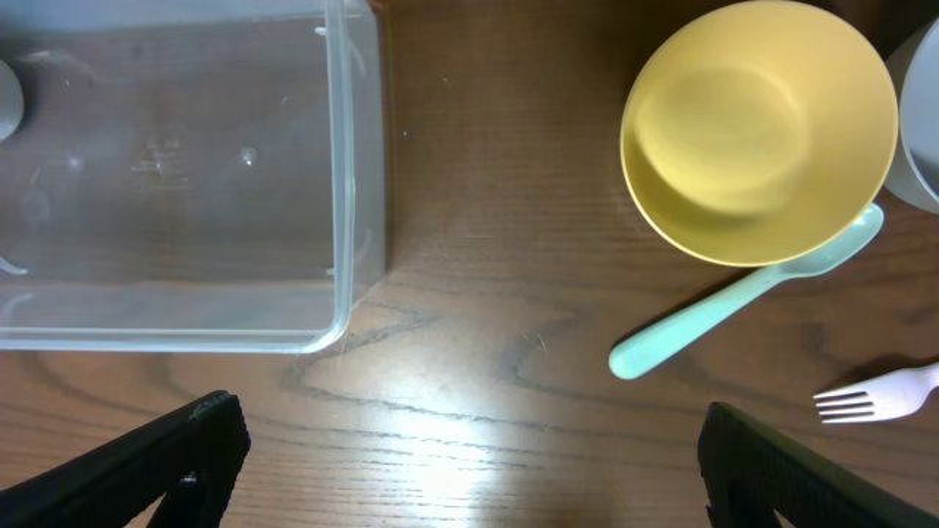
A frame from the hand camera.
Work out how much the end effector should move sideways and vertically to point at the yellow bowl @ (757, 134).
Answer: Right: 157 mm / up: 28 mm
How far does the light blue-green spoon @ (656, 343) sit to either side of the jaws?
Answer: Right: 109 mm
depth from camera for the white fork @ (888, 396)
Answer: 258 mm
How far forward is the yellow bowl @ (757, 134), measured from the fingertips along where the gripper points?
Answer: 191 mm
Align with the white fork @ (888, 396): left or right?
Answer: Right
What advance is still needed to bring the fingertips level with the light blue-green spoon @ (656, 343)?
Answer: 158 mm
